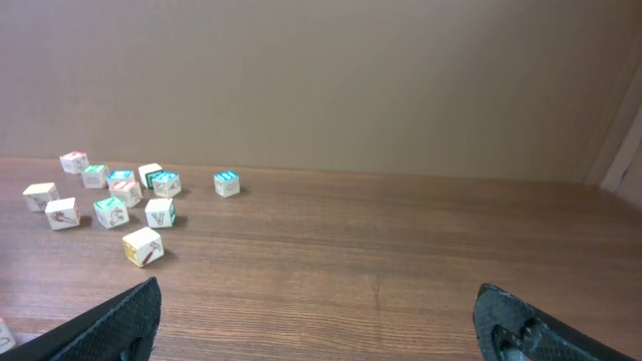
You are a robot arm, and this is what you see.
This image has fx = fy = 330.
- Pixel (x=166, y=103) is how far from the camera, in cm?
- 59.7 centimetres
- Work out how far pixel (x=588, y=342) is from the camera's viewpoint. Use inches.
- 2.4 inches
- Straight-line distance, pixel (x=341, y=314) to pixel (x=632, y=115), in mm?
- 654 millimetres
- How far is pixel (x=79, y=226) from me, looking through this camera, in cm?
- 44.0 centimetres
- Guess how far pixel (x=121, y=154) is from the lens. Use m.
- 0.643 metres
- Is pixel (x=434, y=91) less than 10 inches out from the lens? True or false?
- false
